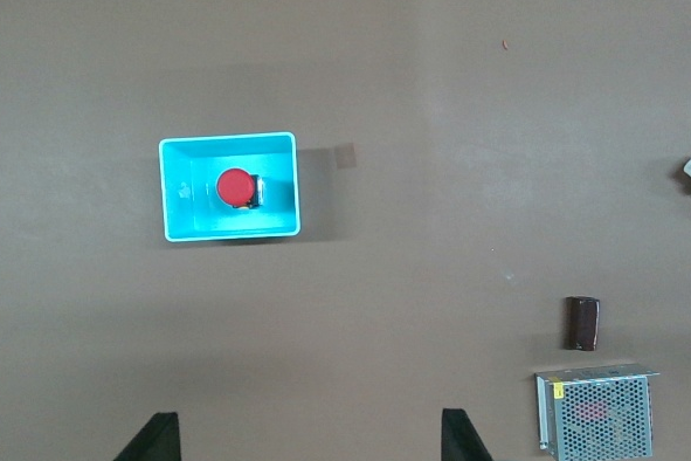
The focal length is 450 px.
**My fingers need to get to the red button at pixel [235, 186]. Left or right, up or down, forward or back, by how much each (centimeters)? Use a full sentence.**
To land the fingertips on the red button at pixel [235, 186], translate the gripper 9.9 centimetres left, 10.1 centimetres up and 31.1 centimetres forward.

**How far does the cyan box at pixel [230, 140] sit from the gripper fingertips (centimeters)? Use a full sentence.**
Measured from the fingertips, the cyan box at pixel [230, 140] is 38.0 centimetres away.

